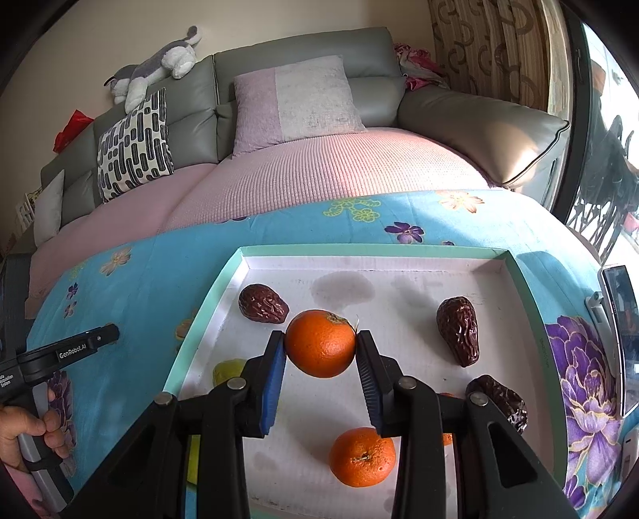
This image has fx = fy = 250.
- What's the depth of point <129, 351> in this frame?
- 8.3 inches.
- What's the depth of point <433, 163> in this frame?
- 16.9 inches.
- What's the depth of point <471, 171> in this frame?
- 16.2 inches.
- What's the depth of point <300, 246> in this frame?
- 9.6 inches.
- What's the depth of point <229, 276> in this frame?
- 9.5 inches.
